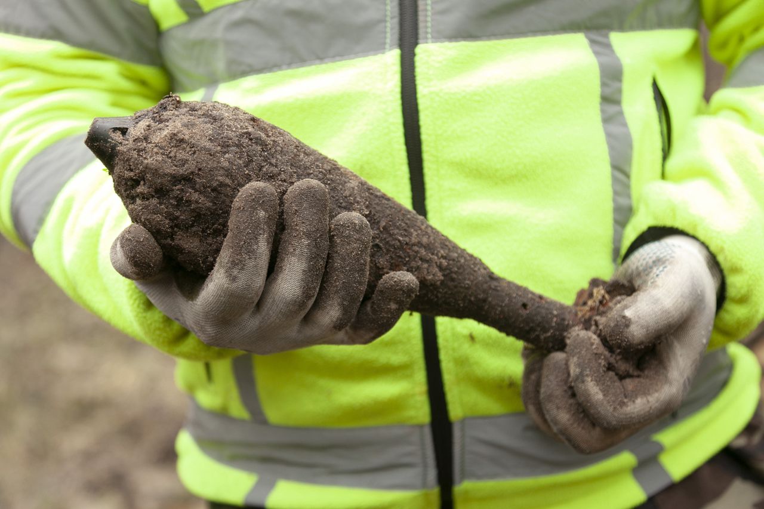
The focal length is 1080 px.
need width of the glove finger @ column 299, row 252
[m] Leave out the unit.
0.026
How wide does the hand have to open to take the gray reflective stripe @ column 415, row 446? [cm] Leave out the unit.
4.3
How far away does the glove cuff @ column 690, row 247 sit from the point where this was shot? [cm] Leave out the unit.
70.0
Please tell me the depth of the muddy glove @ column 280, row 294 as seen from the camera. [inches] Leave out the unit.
23.5
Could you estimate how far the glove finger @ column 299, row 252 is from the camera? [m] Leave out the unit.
0.598
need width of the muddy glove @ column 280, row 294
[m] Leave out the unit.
0.092
